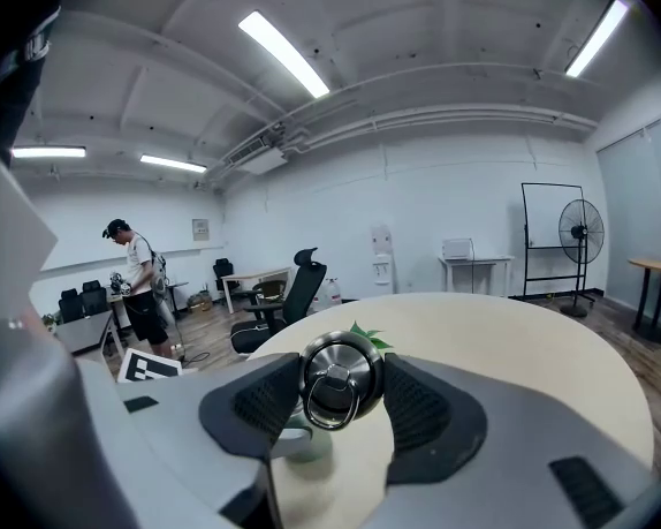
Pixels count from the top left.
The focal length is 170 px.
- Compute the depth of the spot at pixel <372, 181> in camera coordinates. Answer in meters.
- About 2.550 meters.
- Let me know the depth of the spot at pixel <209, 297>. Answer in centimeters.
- About 366.1 centimeters.
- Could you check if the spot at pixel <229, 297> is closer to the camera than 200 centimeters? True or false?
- False.
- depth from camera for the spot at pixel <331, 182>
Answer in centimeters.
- About 285.4 centimeters.
